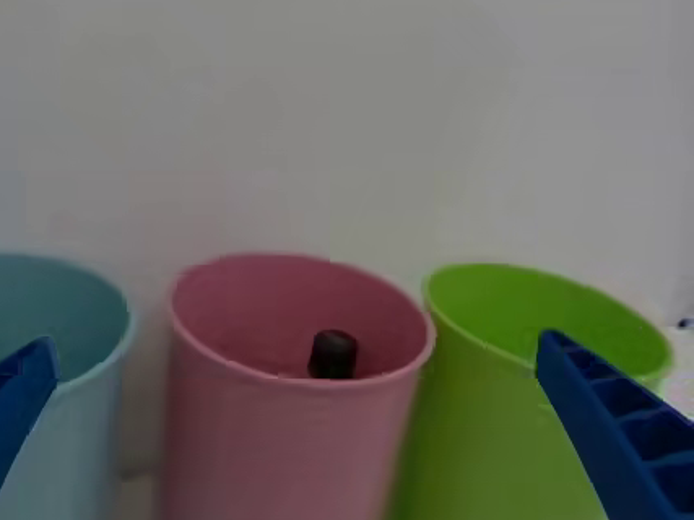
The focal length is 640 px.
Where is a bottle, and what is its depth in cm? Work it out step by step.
Position in the image: (329, 353)
Edges: (310, 352), (356, 356)
Size in the image = sqrt((356 - 310)**2 + (356 - 352)**2) = 46 px
True size ~ 3.1 cm
Distance from the camera = focal length * true size / size in the image = 640 * 3.1 / 46 = 43.1 cm
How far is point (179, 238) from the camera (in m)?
0.49
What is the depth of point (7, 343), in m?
0.40
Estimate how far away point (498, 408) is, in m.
0.38
